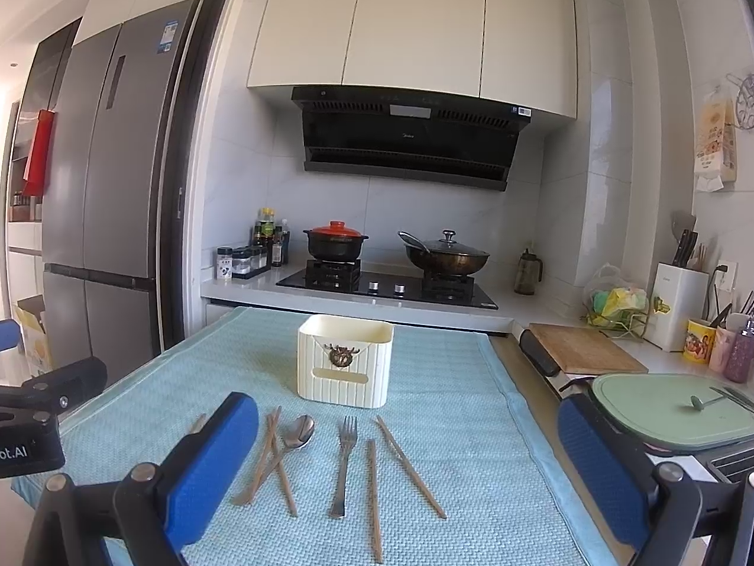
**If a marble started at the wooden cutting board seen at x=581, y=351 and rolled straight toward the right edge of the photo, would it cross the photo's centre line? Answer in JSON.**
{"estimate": "no"}

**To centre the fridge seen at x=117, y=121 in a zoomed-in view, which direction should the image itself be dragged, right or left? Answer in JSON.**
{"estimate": "right"}

